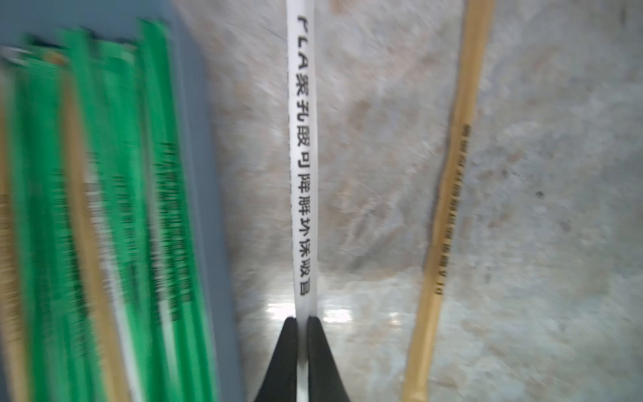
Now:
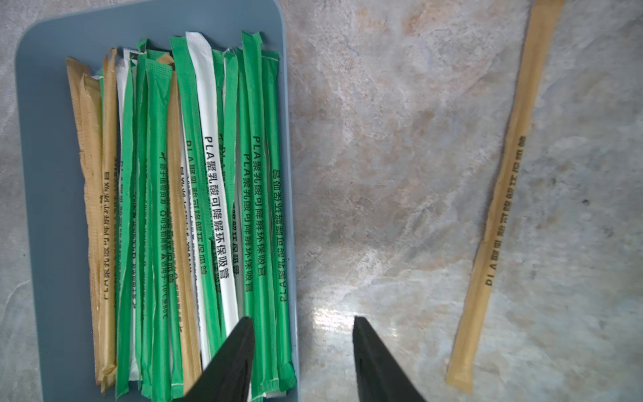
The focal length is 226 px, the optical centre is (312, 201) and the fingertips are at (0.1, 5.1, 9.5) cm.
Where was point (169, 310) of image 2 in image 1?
[87, 348]
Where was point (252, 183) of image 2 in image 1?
[167, 197]
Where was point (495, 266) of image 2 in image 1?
[445, 273]
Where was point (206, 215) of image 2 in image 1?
[122, 237]
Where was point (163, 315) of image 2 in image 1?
[80, 355]
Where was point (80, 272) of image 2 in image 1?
out of view
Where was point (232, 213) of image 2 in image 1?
[149, 233]
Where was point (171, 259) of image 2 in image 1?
[82, 290]
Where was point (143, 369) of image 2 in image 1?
out of view
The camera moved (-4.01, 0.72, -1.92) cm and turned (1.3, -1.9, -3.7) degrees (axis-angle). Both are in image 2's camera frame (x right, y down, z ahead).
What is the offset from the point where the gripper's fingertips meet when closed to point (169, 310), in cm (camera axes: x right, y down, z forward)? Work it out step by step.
In image 1: (87, 348)
Lens distortion: small
Corrected for the turn = (87, 348) rotated by (-1.3, 1.9, 3.7) degrees = (90, 336)
Disparity in x = 90 − 169 = -79 px
Pixels from centre = 90 − 312 = -222 px
Depth = (focal length × move right − pixels from centre × move ahead) / disparity = (226 × (-4.01) − (-222) × (-1.92)) / (-79) = (-906.26 − 426.24) / (-79) = -1332.5 / (-79) = 16.9 cm
Right of the camera ≈ -10.7 cm
Down from the camera ≈ 7.6 cm
From the fingertips = (right, down, depth) − fingertips = (-10.7, 7.6, 16.9) − (0.1, 5.1, 9.5) = (-10.8, 2.5, 7.4) cm
Between the fingers? no
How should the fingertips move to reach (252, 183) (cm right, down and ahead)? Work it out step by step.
In image 1: (167, 197)
Lens distortion: small
Corrected for the turn = (167, 197) rotated by (-1.3, 1.9, 3.7) degrees = (178, 193)
Disparity in x = 178 − 252 = -74 px
Pixels from centre = 178 − 312 = -134 px
Depth = (focal length × move right − pixels from centre × move ahead) / disparity = (226 × (-4.01) − (-134) × (-1.92)) / (-74) = (-906.26 − 257.28) / (-74) = -1163.54 / (-74) = 15.7 cm
Right of the camera ≈ -4.2 cm
Down from the camera ≈ -1.1 cm
From the fingertips = (right, down, depth) − fingertips = (-4.2, -1.1, 15.7) − (0.1, 5.1, 9.5) = (-4.3, -6.2, 6.2) cm
Between the fingers? no
